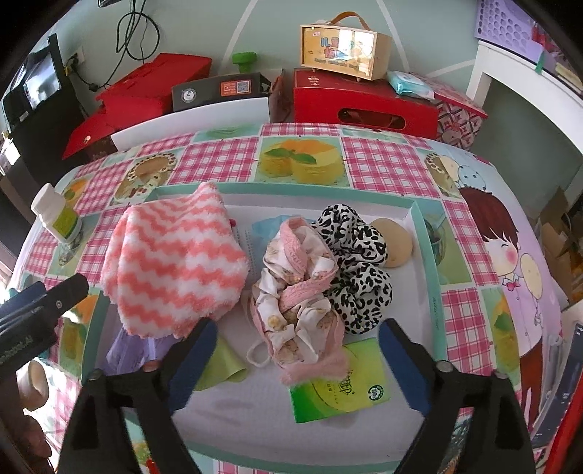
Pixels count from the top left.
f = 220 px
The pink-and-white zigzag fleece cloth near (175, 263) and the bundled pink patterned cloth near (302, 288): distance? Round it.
Roughly 8 cm.
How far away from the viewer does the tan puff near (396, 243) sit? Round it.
Close to 17 cm.
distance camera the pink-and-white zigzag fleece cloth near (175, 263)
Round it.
It's about 13 cm away.
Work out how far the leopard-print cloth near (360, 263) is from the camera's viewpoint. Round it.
Somewhere near 15 cm.
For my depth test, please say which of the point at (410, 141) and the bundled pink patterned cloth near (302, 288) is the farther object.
It would be the point at (410, 141).
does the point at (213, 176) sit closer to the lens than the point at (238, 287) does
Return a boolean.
false
